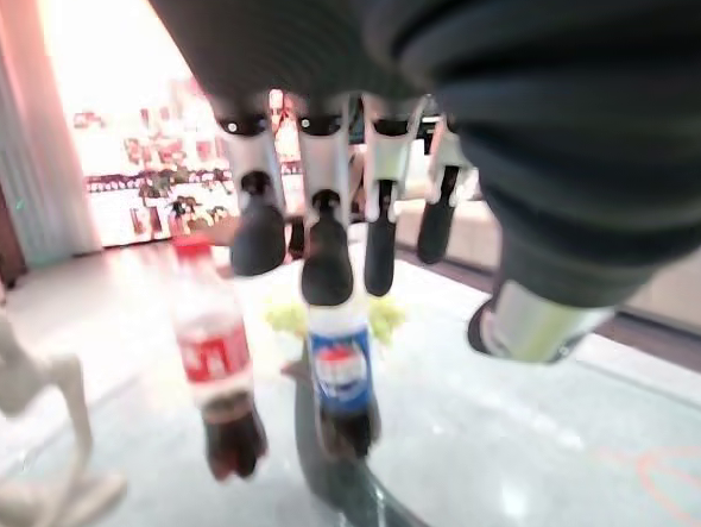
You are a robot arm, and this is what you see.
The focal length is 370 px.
Q1. the depth at pixel 228,516?
A1. 298mm

Q2. Pixel 69,400 is how far from the camera?
A2. 316mm

Q3. Need depth of pixel 256,460 from the camera.
A3. 347mm

Q4. For this image, is pixel 314,180 less than 200mm away from the camera?
A4. Yes

Q5. Compare pixel 191,503 with pixel 493,432: which one is closer to the camera?
A5. Pixel 191,503

Q6. Please report the distance between the lens and pixel 263,144.
A6. 110mm

Q7. what is distance between pixel 493,432 and pixel 191,503
A7. 305mm

